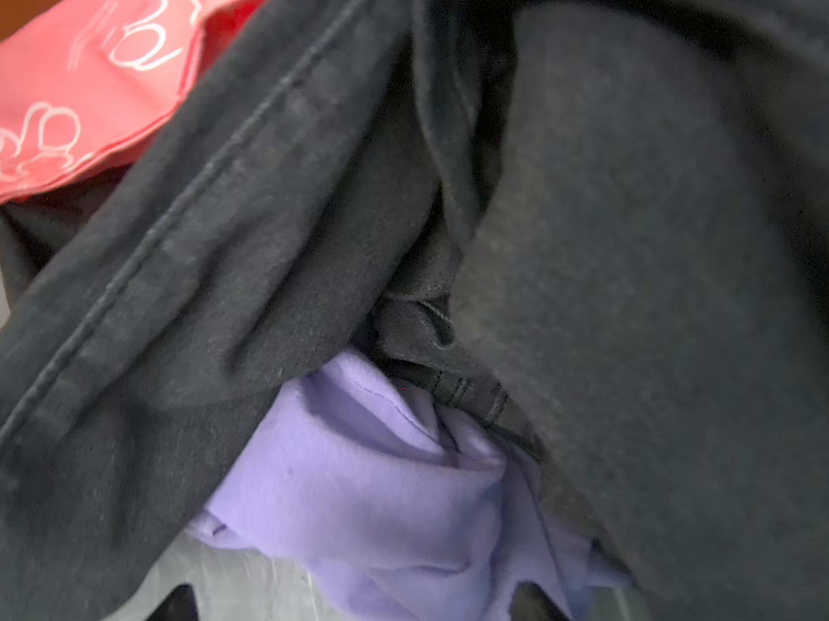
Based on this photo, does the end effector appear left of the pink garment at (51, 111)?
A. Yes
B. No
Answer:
B.
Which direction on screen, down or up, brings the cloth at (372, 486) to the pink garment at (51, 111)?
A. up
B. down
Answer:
A.
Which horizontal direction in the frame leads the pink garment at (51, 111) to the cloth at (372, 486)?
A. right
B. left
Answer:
A.
